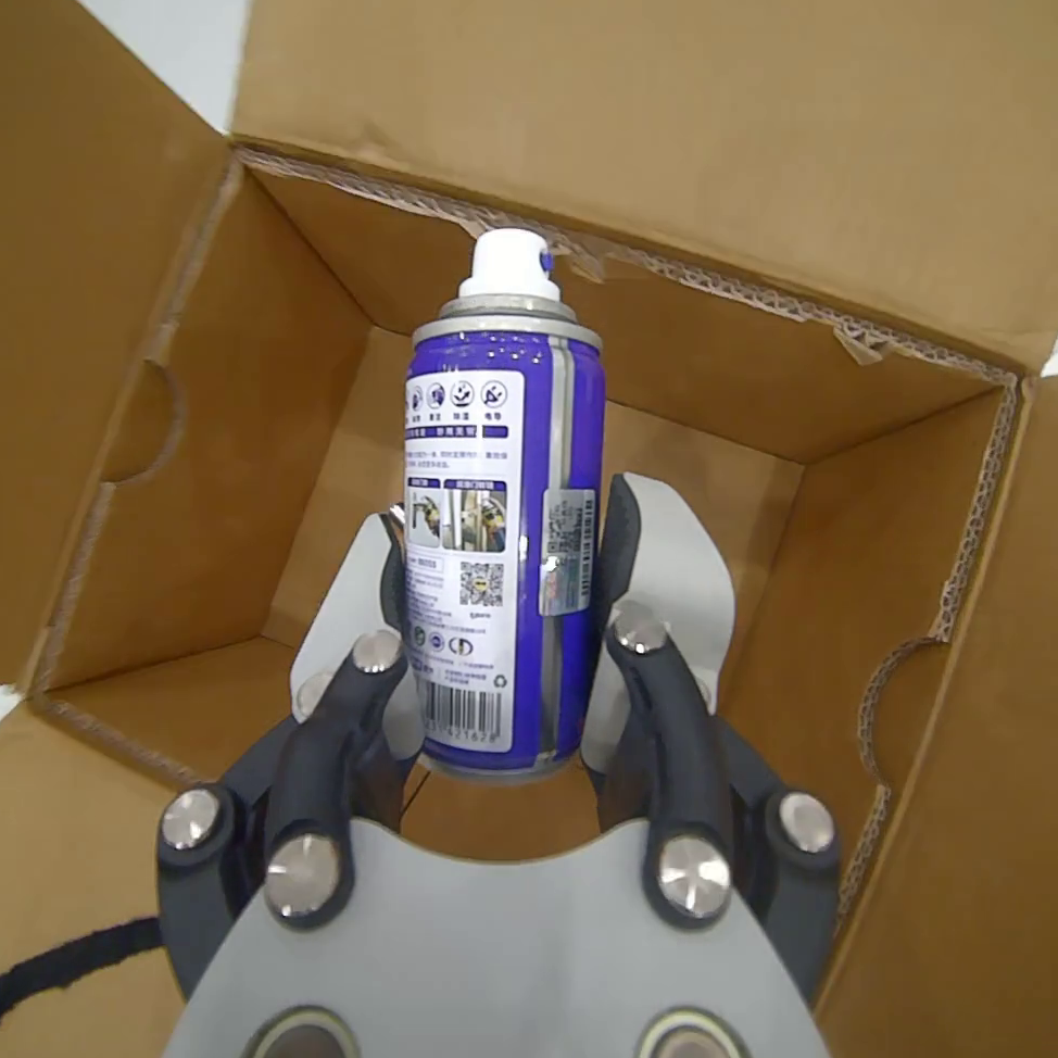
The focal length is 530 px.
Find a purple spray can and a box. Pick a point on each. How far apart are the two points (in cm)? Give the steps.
Purple spray can: at (494, 531), depth ≈ 9.7 cm
Box: at (667, 72), depth ≈ 15.5 cm
Offset across the image ≈ 15.1 cm
Depth offset = 15.5 - 9.7 = 5.8 cm
Distance = √(offset across the image² + depth offset²) = √(15.1² + 5.8²) = 16.2 cm
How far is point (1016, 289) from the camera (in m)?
0.155
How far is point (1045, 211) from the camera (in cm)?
14.6
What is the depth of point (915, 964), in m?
0.143
